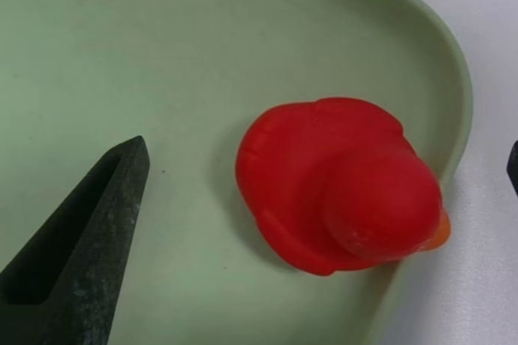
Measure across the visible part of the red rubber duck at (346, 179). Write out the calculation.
Real span ≈ 4.3 cm
Opposite edges: (251, 211), (416, 156)
Span in pixels = sqrt((416 - 251)^2 + (211 - 156)^2) = 174 px
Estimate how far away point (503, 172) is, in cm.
14.8
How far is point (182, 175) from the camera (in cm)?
13.9
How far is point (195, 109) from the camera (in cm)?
14.0
